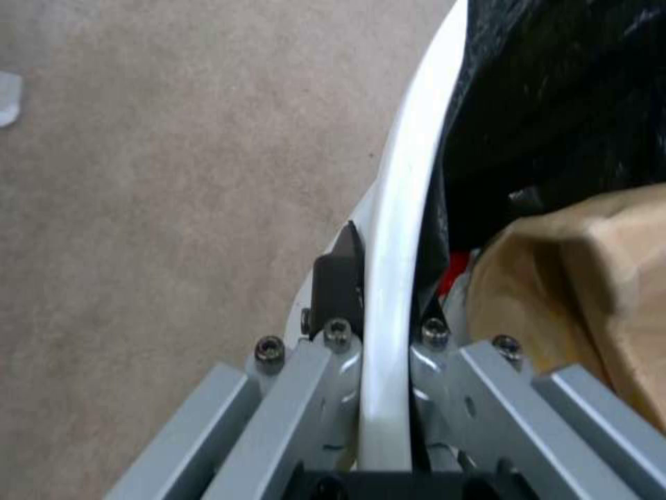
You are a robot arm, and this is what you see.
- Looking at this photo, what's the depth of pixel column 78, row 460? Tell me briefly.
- It's about 33.0 cm away.
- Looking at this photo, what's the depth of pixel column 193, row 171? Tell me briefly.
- It's about 50.5 cm away.
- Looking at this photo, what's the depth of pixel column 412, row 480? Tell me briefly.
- It's about 6.5 cm away.
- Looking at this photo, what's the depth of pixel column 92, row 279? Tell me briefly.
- It's about 39.9 cm away.
